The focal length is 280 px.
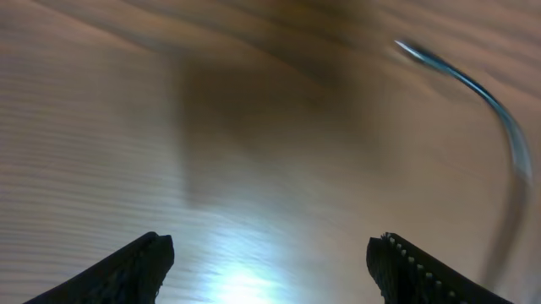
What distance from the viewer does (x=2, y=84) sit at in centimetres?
13.7

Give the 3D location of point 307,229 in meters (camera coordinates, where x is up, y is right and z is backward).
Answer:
(-0.046, 0.021, -0.165)

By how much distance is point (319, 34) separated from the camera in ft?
0.507

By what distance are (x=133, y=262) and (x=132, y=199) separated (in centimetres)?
8.2

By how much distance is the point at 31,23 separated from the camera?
0.448 ft

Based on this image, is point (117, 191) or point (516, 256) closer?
point (117, 191)

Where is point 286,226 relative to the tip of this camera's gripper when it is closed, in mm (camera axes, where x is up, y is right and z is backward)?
(-10, 9, -68)

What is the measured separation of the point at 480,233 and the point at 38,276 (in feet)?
0.878

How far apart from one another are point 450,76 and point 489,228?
0.342 feet

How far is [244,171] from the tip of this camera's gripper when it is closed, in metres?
0.067

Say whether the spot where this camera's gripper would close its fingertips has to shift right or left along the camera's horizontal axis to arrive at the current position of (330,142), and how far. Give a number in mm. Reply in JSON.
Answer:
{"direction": "right", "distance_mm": 35}

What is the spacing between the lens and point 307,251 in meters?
0.166

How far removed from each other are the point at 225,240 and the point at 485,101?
0.598 ft

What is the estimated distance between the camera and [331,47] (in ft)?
0.512

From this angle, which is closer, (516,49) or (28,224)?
(28,224)

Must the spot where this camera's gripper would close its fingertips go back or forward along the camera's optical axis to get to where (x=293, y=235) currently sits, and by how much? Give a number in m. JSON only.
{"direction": "forward", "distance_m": 0.069}

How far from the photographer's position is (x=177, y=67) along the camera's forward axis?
14.7 centimetres

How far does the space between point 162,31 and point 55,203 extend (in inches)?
4.26

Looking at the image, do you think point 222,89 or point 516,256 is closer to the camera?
point 222,89

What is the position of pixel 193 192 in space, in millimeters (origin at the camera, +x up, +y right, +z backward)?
(-23, -45, -154)

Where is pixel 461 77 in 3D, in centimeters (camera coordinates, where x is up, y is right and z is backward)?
(4.6, 11.7, -16.8)

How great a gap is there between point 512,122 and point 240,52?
6.99 inches

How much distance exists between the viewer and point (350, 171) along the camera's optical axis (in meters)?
0.165

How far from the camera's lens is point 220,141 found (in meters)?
0.153

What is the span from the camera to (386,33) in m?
0.159
